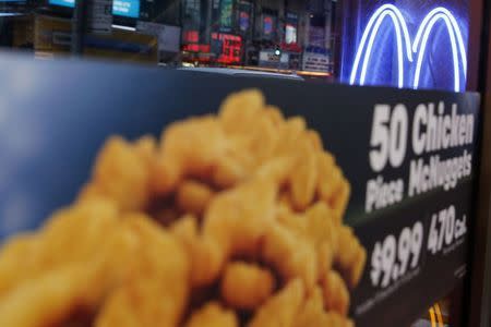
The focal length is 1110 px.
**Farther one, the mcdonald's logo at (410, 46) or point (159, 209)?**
The mcdonald's logo at (410, 46) is the farther one.

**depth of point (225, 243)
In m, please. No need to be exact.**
Roughly 2.5 m.

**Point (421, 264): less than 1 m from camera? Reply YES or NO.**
NO

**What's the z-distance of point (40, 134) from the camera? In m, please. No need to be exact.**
Depth: 2.2 m.

